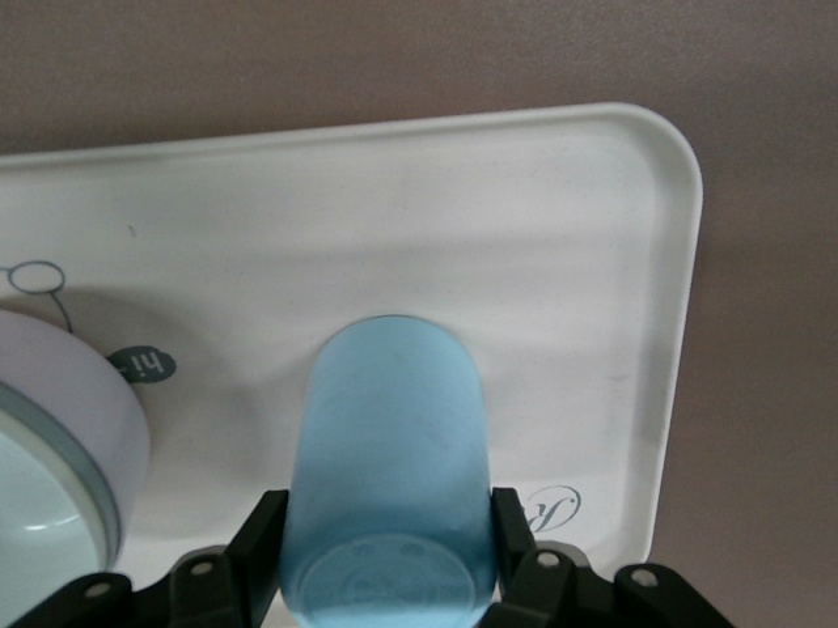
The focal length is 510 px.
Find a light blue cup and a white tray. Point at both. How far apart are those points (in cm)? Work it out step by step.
Light blue cup: at (388, 548), depth ≈ 11.7 cm
White tray: at (537, 232), depth ≈ 17.4 cm
Offset in the image plane ≈ 9.6 cm
Depth offset = 17.4 - 11.7 = 5.7 cm
Total distance = √(offset in the image plane² + depth offset²) = √(9.6² + 5.7²) = 11.2 cm
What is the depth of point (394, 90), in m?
0.155
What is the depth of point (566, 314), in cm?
18.7
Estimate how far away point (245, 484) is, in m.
0.213
